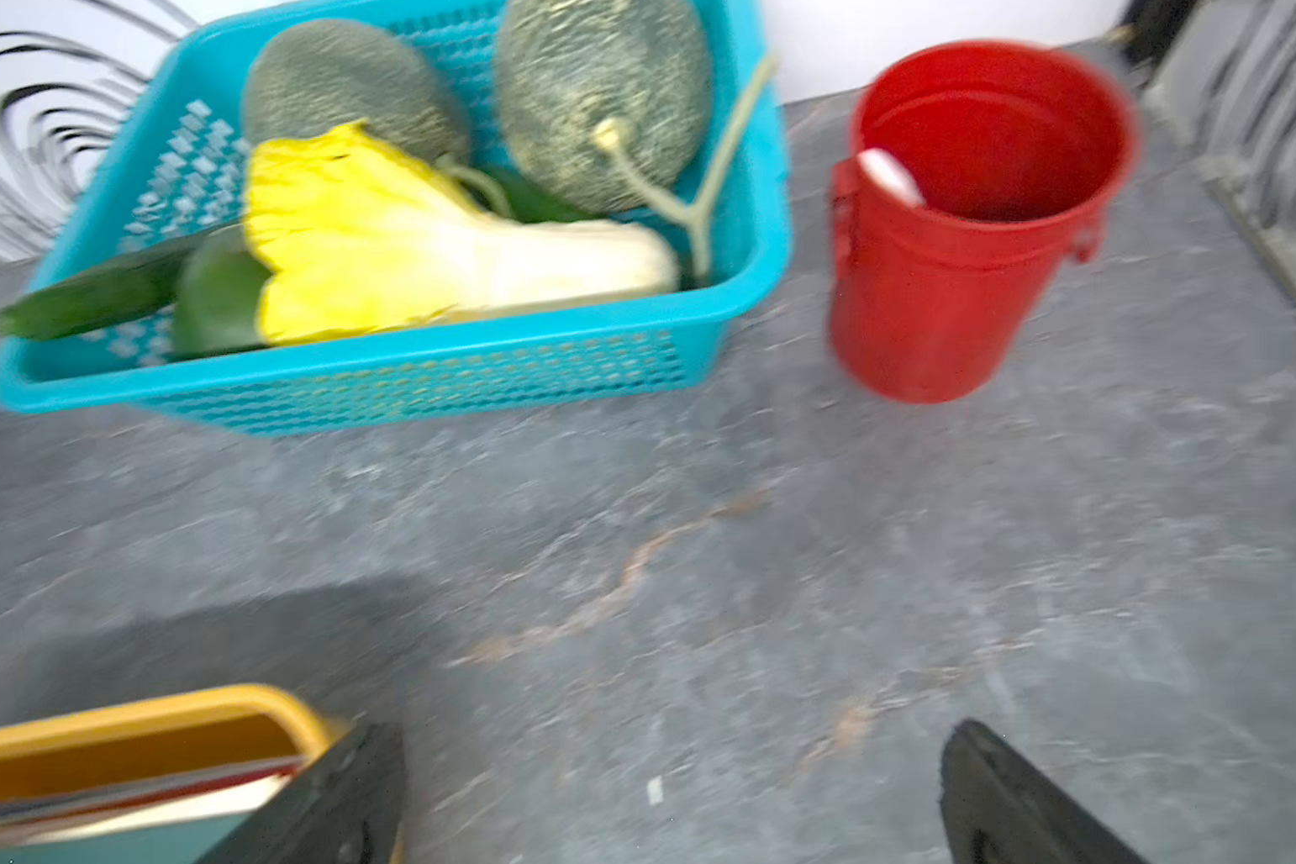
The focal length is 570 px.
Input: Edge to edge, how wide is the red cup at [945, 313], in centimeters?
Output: 9 centimeters
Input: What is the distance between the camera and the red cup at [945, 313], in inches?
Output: 9 inches
